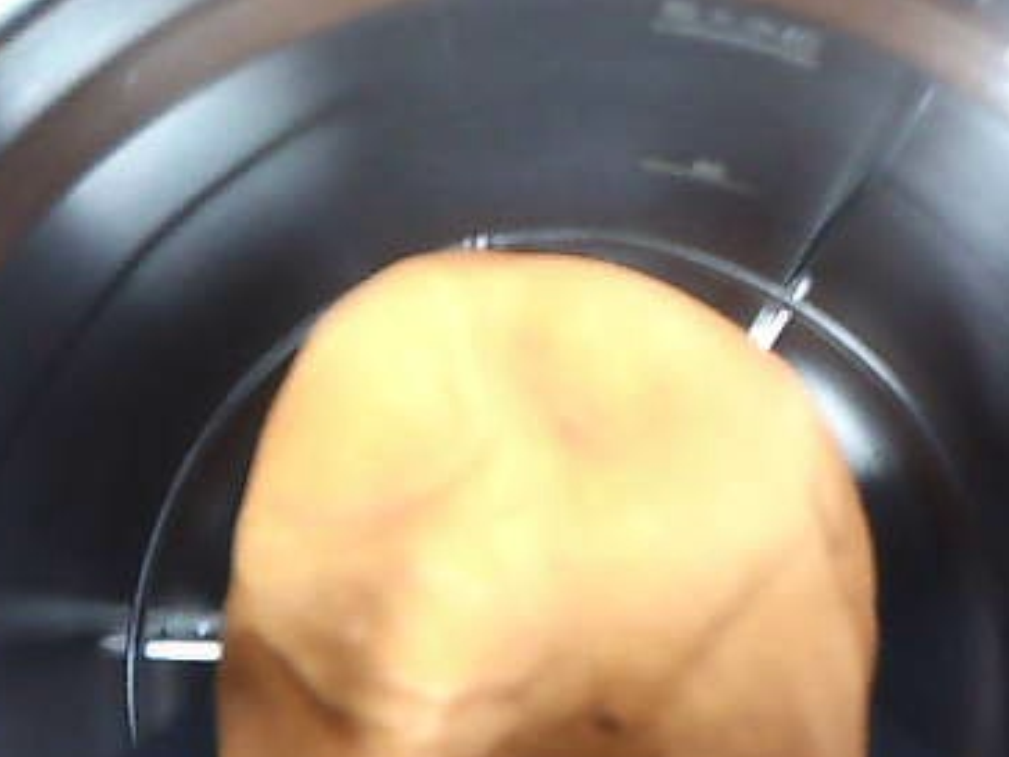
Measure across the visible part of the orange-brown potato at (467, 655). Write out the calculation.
Real size ≈ 4.2 cm
Edge pixels: (228, 655), (874, 655)
Size in pixels = 874 − 228 = 646 px
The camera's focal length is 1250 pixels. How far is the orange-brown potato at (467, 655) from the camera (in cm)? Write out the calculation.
Depth = focal length × real size ÷ size in pixels = 1250 × 4.2 ÷ 646 = 8.1 cm
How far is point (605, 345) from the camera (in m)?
0.085
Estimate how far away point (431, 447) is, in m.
0.081
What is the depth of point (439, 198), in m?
0.133
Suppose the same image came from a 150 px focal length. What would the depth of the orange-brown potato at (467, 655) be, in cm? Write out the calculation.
Depth = focal length × real size ÷ size in pixels = 150 × 4.2 ÷ 646 = 1.0 cm
